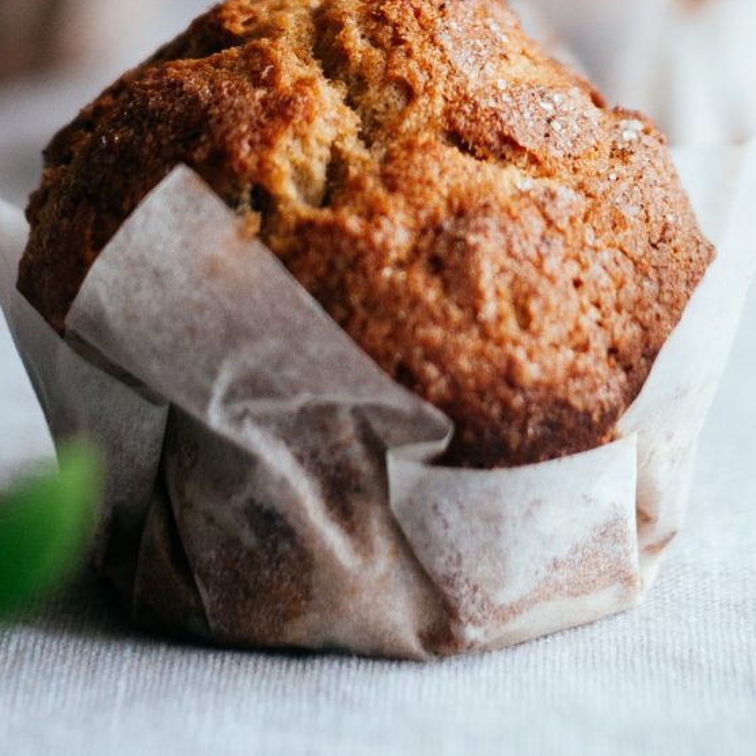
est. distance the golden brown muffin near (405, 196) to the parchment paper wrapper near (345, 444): 2.6 centimetres
